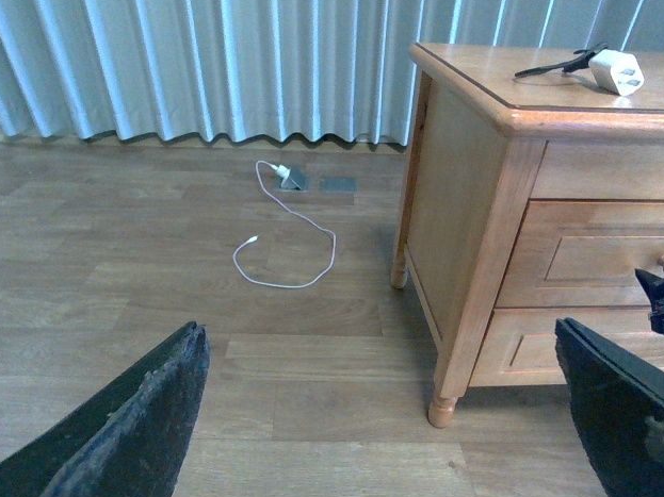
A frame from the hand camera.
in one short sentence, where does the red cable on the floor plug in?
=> The cable on the floor is white, not red, and it plugs into a floor outlet near the curtain.
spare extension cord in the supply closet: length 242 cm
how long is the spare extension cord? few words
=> 242 cm
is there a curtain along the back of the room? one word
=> Yes
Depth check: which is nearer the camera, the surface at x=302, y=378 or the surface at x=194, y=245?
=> The surface at x=302, y=378.
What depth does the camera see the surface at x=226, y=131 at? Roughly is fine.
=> 1824 millimeters.
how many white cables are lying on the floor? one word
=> One
